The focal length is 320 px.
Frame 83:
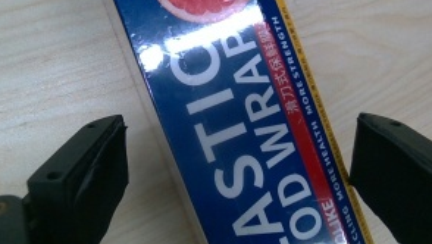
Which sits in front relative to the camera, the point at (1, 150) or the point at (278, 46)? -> The point at (278, 46)
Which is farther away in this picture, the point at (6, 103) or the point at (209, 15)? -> The point at (6, 103)
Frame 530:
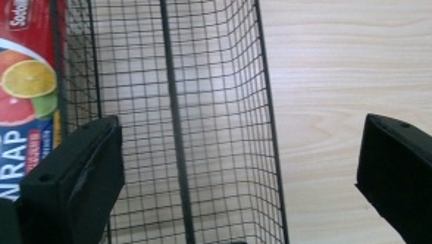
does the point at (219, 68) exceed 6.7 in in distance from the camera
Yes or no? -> Yes
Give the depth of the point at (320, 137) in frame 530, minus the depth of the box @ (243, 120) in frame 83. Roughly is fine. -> 11 in
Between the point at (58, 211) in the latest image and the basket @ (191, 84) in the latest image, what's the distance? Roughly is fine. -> 11 in
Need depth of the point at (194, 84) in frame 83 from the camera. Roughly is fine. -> 3 in
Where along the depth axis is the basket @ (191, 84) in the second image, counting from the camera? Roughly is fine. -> 13 in
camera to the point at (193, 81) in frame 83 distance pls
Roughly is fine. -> 3 in
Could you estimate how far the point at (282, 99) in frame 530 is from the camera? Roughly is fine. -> 14 in
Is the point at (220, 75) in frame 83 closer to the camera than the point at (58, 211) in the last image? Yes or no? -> No
